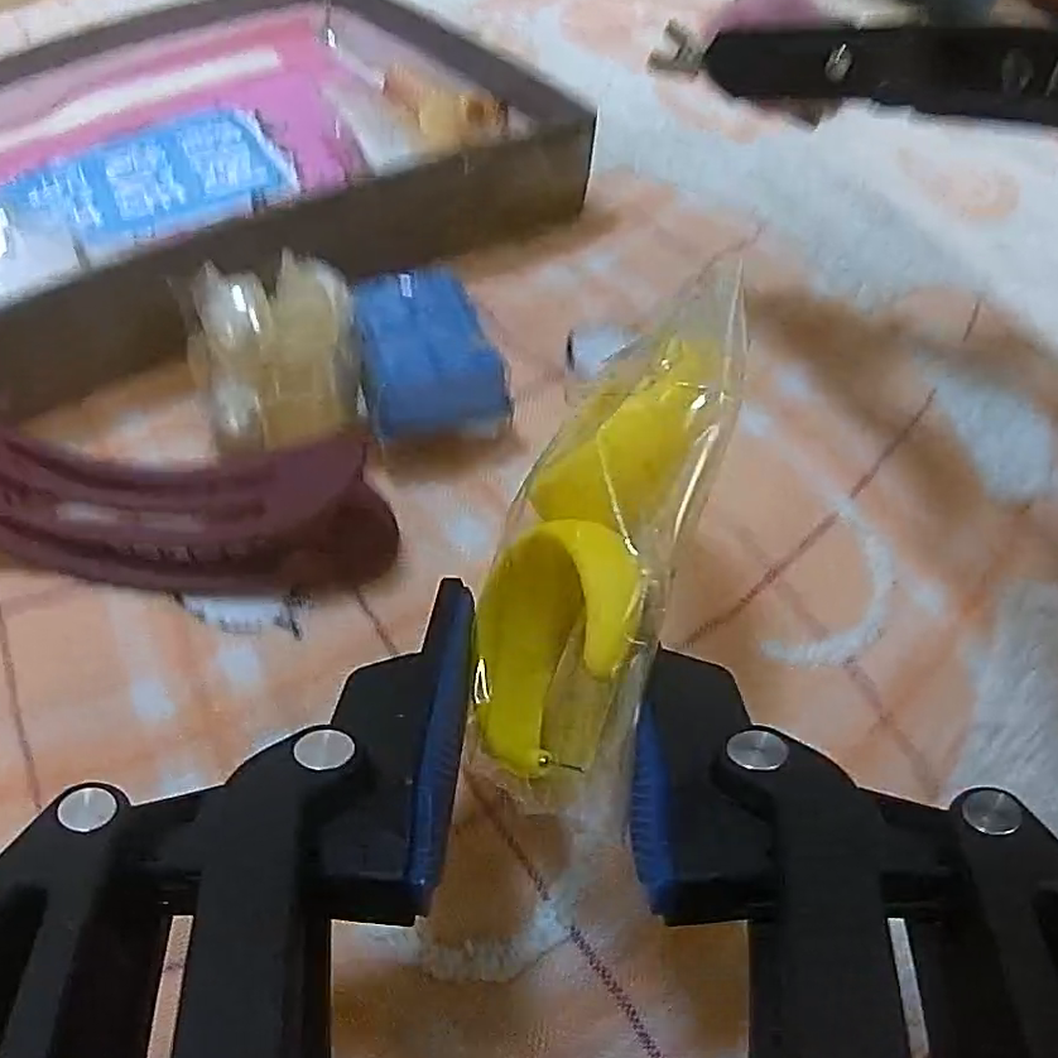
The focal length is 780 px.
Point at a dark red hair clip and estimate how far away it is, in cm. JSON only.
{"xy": [159, 498], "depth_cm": 14.9}
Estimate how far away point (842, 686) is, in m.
0.14
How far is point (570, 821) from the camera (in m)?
0.12
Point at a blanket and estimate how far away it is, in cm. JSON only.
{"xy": [917, 498], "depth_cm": 17.3}
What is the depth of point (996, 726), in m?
0.14
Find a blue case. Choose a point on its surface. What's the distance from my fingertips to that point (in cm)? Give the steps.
Where the fingertips would meet: at (534, 620), depth: about 13.1 cm
Blue case: at (431, 359), depth: about 16.9 cm
Forward = object depth - fingertip depth = 16.9 - 13.1 = 3.8 cm
Right of the fingertips: about -2.3 cm
Down from the fingertips: about -4.7 cm
Distance = sqrt(forward^2 + right^2 + down^2) = sqrt(3.8^2 + (-2.3)^2 + (-4.7)^2) = 6.5 cm
